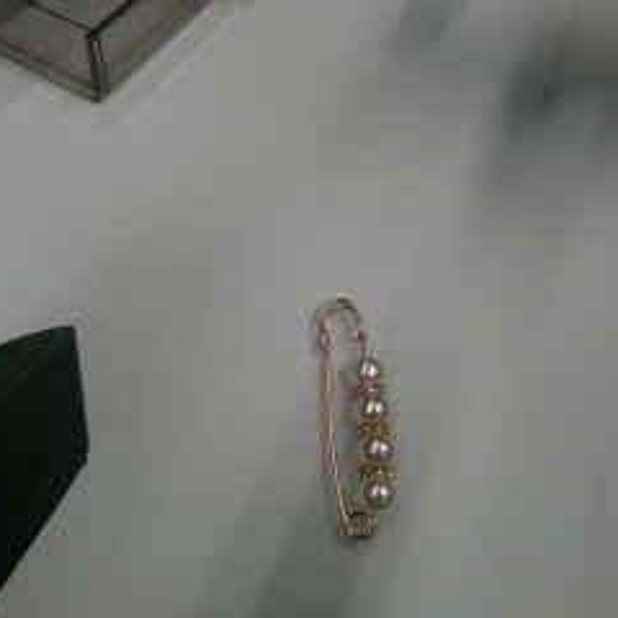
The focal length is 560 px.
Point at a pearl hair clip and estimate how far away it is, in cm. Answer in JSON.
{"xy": [372, 410], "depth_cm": 17.4}
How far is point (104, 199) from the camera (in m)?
0.210
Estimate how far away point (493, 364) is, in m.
0.196
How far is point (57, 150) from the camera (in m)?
0.219
